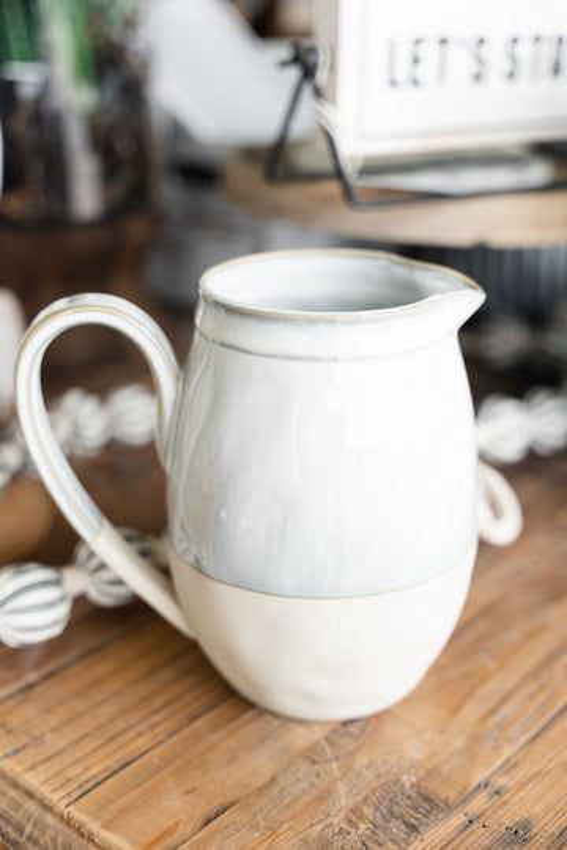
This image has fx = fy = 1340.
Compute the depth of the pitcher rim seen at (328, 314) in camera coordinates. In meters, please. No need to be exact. 0.53 m
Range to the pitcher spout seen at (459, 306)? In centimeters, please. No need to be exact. 56 cm
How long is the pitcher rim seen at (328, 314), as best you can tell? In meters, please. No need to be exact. 0.12 m
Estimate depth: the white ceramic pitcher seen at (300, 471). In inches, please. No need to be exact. 21 in
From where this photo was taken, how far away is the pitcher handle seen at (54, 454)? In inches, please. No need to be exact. 23 in
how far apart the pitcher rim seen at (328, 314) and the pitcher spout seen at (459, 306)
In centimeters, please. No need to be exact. 6 cm
